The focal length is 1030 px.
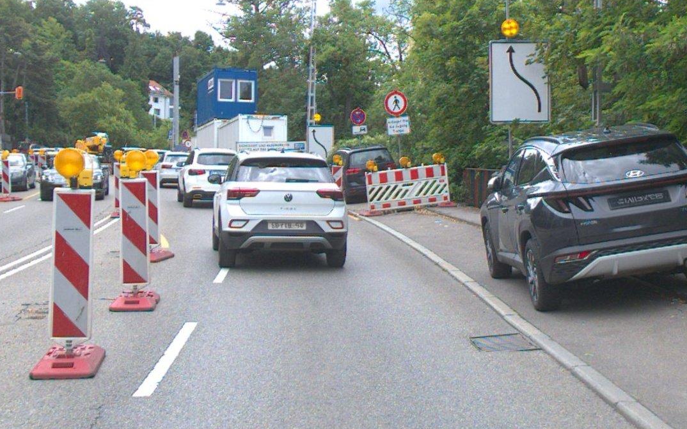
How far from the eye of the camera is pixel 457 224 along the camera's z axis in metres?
21.2

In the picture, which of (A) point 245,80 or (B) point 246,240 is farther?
(A) point 245,80

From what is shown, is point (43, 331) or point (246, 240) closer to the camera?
point (43, 331)

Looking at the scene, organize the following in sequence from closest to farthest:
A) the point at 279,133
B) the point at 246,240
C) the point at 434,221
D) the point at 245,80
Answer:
the point at 246,240, the point at 434,221, the point at 279,133, the point at 245,80

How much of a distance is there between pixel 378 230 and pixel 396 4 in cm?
1608

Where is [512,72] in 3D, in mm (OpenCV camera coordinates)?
(3441, -2758, 20836)

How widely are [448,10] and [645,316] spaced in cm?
2047

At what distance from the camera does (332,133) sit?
160ft

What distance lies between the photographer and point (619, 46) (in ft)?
38.7

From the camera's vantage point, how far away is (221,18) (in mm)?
59514

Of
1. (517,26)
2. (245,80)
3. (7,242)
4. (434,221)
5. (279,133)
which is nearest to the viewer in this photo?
(7,242)

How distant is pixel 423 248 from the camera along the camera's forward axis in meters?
17.3

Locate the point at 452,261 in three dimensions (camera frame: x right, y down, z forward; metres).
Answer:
(1.60, 0.65, 15.18)

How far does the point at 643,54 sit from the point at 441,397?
250 inches

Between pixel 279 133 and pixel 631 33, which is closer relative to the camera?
pixel 631 33

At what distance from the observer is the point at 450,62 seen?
1044 inches

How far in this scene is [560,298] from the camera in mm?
10070

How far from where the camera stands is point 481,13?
1108 inches

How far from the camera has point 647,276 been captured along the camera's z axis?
11.2m

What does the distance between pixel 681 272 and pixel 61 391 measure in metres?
6.17

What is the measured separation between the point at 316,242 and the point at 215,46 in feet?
192

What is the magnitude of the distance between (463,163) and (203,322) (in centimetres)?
1799

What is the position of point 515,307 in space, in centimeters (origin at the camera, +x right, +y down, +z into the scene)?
(174, 90, 1044)
